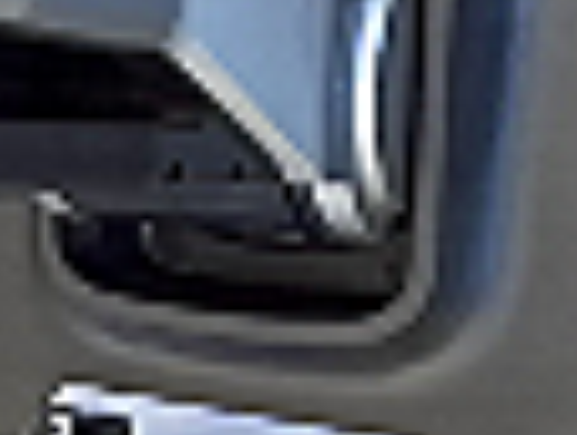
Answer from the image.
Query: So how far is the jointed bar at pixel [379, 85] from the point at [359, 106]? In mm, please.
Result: approx. 13mm
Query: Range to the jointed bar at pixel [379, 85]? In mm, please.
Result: approx. 351mm
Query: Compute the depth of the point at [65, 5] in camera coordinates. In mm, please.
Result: approx. 243mm
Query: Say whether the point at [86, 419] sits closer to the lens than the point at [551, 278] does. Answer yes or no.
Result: no
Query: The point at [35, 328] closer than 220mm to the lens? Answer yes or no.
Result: no
